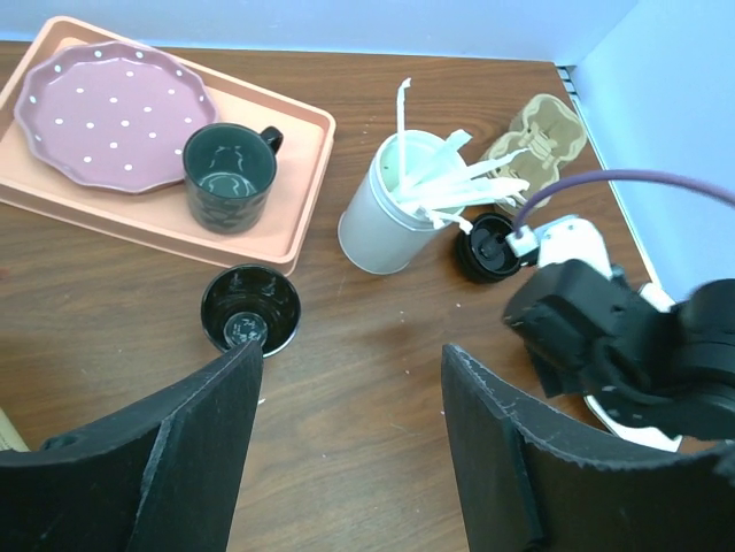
[request] If I drew a straight line from the loose black lid located at <488, 251> to the dotted plate located at <114, 109>, how long would it be?
[reply] 48.3 cm
[request] What depth does the camera see the dotted plate located at <114, 109> at?
[reply] 50.1 cm
[request] Tell me how far it is between pixel <612, 79> and pixel <361, 353>.
[reply] 70.5 cm
[request] Any idea how far pixel <392, 30> is from pixel <257, 223>?
[reply] 37.9 cm
[request] Give me the direct distance from pixel <298, 398> to pixel <645, 101>.
[reply] 75.7 cm
[request] Looking at this photo, what's the depth of the loose black lid located at <488, 251>?
[reply] 59.8 cm
[request] For pixel <83, 112> and pixel <392, 30>, whose distance to the camera is larger?
[reply] pixel <392, 30>
[request] Please tell me the depth of pixel <361, 353> as seen from the camera.
[reply] 52.9 cm
